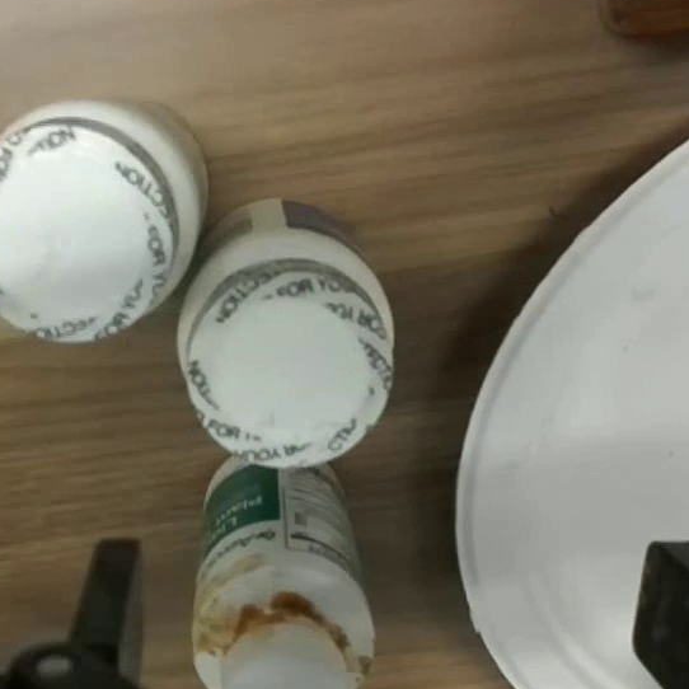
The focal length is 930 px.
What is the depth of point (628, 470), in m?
0.27
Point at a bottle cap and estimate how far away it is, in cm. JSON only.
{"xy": [284, 678], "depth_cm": 18.8}
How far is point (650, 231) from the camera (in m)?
0.23
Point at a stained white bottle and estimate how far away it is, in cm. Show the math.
Pixel: (279, 614)
Endpoints: (195, 601), (370, 617)
Span in the image = √((370 - 195)² + (617 - 601)²) = 176 px
Physical span ≈ 3.9 cm
Distance = focal length × physical span / span in the image = 930 × 3.9 / 176 = 20.6 cm
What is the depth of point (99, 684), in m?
0.11
